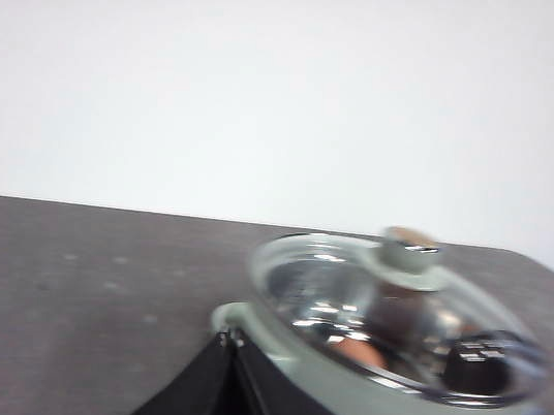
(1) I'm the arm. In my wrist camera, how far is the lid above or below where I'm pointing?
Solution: Down: 17.0 cm
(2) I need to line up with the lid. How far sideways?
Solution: Right: 17.1 cm
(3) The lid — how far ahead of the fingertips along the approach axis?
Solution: 26.4 cm
